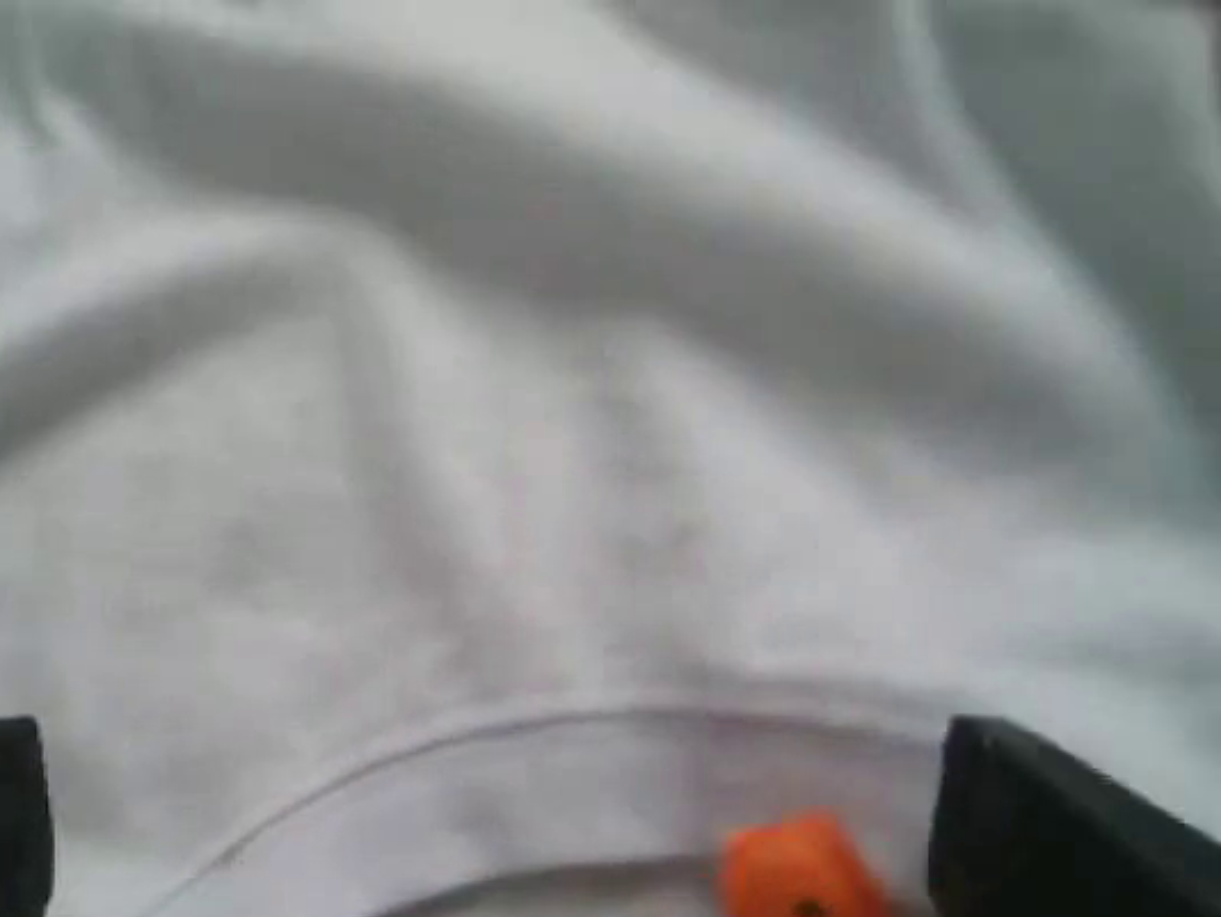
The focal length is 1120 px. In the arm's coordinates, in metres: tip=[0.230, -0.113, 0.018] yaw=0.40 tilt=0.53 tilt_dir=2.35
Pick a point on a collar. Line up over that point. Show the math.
Collar: at (513, 758)
Where the gripper would land: (555, 763)
Error right in the picture ≈ -0.006 m
Error up in the picture ≈ 0.000 m
Picture right, in the arm's axes = (cos(yaw), sin(yaw)) = (cos(0.40), sin(0.40)) = (0.921, 0.389)
Picture up, in the arm's axes = (-sin(yaw), cos(yaw)) = (-0.389, 0.921)
Move = error right * picture right + error up * picture up = -0.006 * (0.921, 0.389) + 0.000 * (-0.389, 0.921) = (-0.006, -0.002) m
New position = tip + move = (0.230, -0.113) + (-0.006, -0.002) = (0.224, -0.115) m
Distance to move = sqrt((-0.006)^2 + (-0.002)^2) = 0.006 m
Lined up before the move (within 0.02 m)? 0.006 < 0.02, so yes
